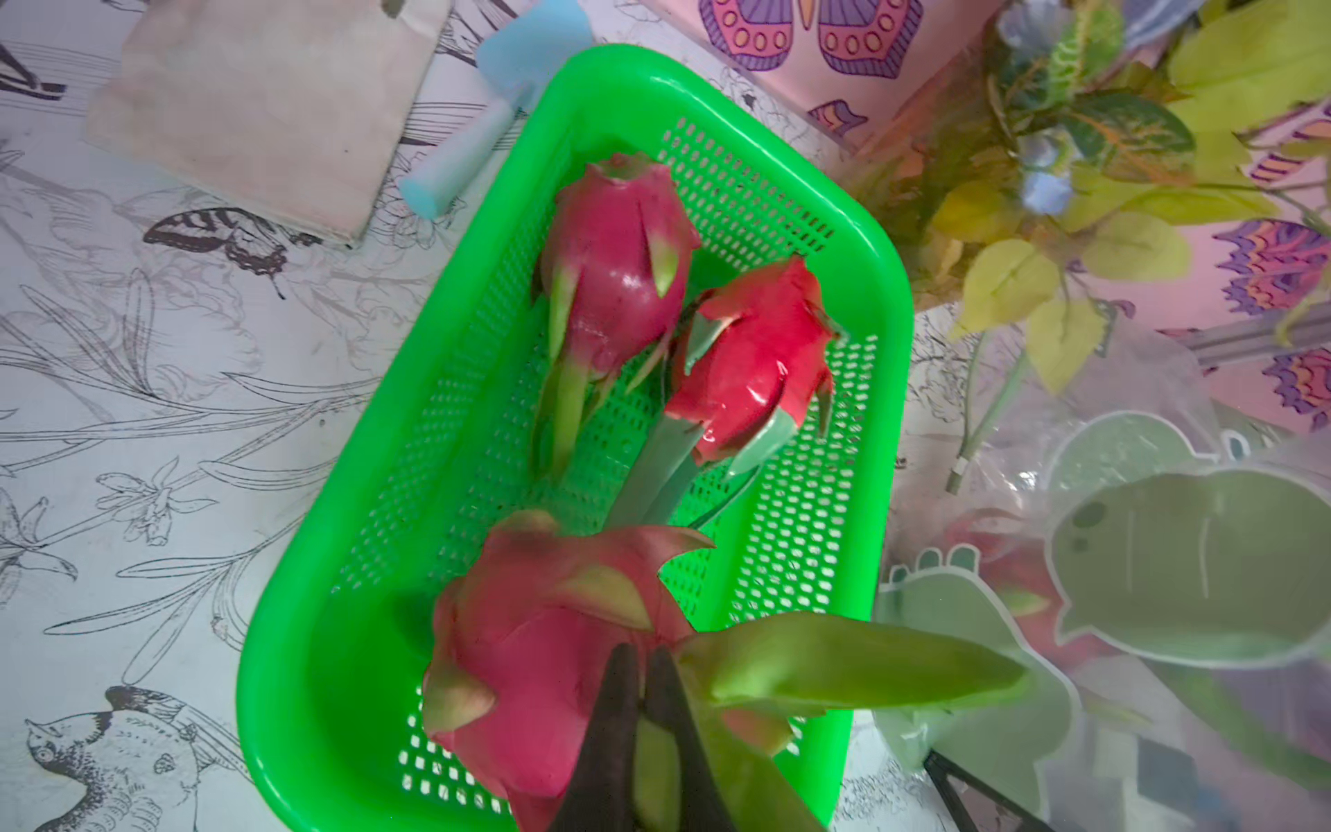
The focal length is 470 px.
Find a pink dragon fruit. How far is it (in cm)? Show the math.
Pixel: (621, 240)
Edge pixels: (560, 475), (646, 156)
Span in the image = sqrt((646 - 560)^2 + (475 - 156)^2) = 330 px
Real span: about 17.5 cm
Distance = focal length * real span / span in the image = 470 * 17.5 / 330 = 24.9 cm
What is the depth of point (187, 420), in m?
0.23
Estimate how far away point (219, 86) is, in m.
0.26
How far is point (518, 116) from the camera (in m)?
0.33
